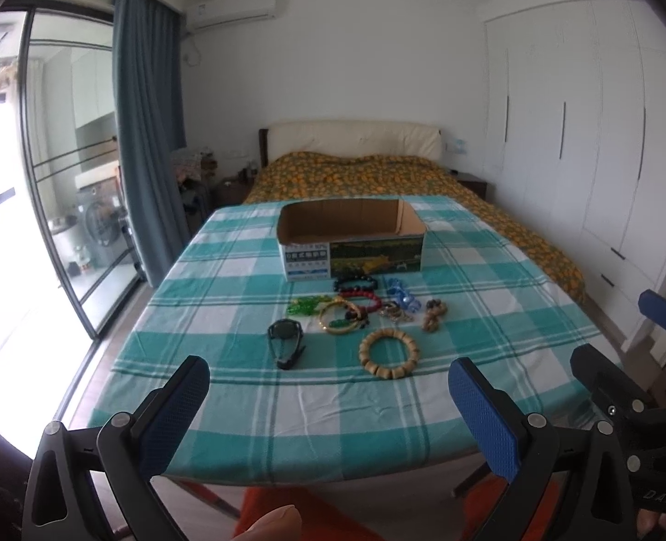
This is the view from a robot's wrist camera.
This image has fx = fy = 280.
Q: Am I right that point [142, 101] is closer to the camera than point [102, 208], or not? Answer yes or no.
A: yes
Q: Am I right that point [120, 363] is closer to the camera than point [188, 158], or not? Answer yes or no.
A: yes
Q: Am I right that point [502, 163] is closer to the camera than point [523, 122], or not? Answer yes or no.
A: no
Q: Work out how far point [181, 95] is from the camera's viewpoint. Roughly is fine.
A: 2.1 m
